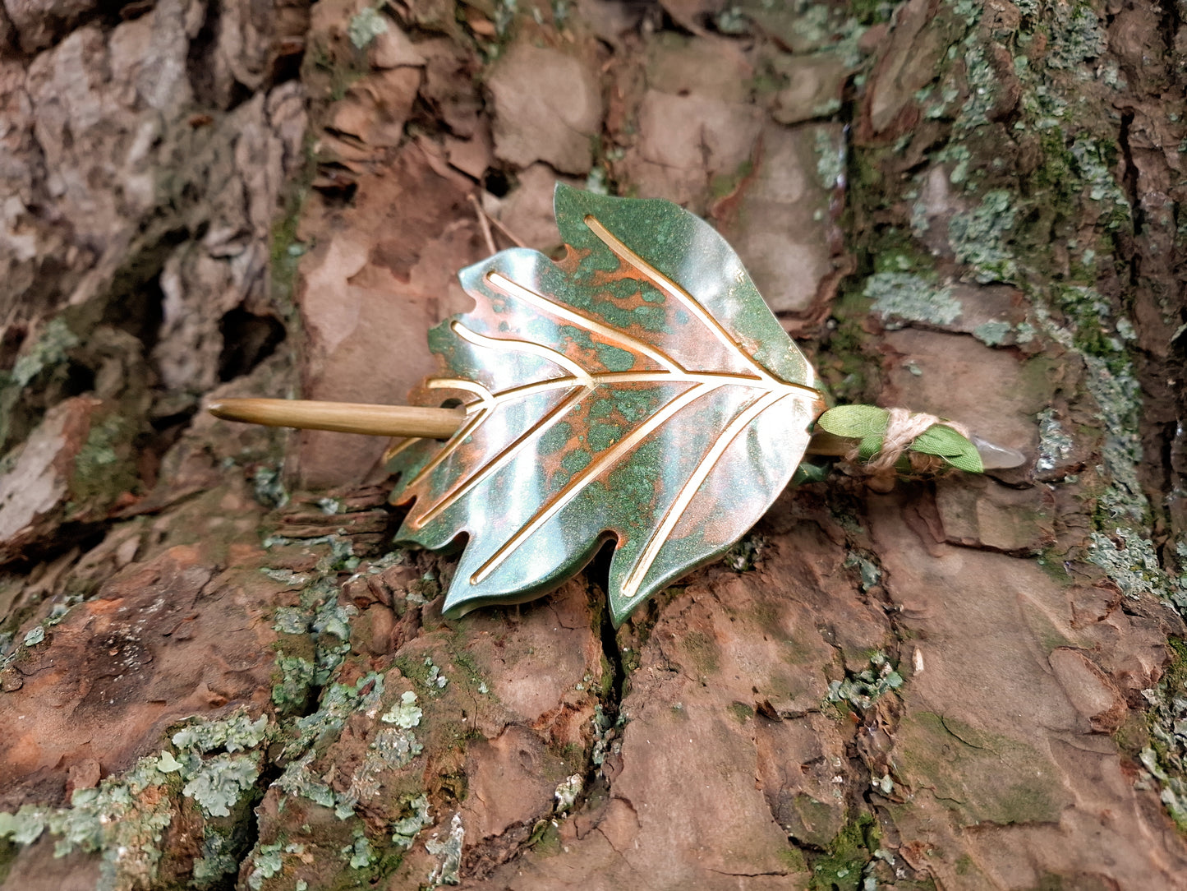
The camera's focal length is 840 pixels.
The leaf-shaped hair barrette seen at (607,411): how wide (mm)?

73 mm.

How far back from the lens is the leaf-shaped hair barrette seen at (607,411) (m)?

0.146 m.

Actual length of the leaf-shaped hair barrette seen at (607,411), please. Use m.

0.140 m.

